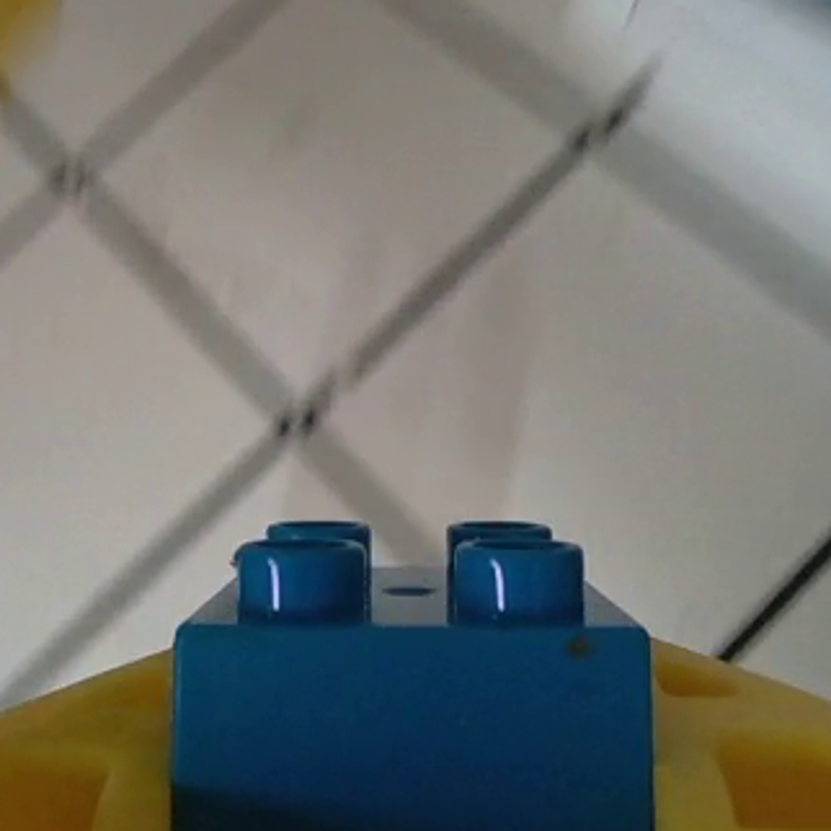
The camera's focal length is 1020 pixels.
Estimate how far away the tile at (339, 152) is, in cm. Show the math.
Real span ≈ 8.6 cm
Endpoints: (202, 285), (442, 55)
Span in the image = √((442 − 202)² + (285 − 55)²) = 332 px
Distance = focal length × real span / span in the image = 1020 × 8.6 / 332 = 26.4 cm
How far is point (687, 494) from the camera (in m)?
0.211
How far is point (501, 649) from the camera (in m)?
0.061
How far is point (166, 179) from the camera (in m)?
0.272
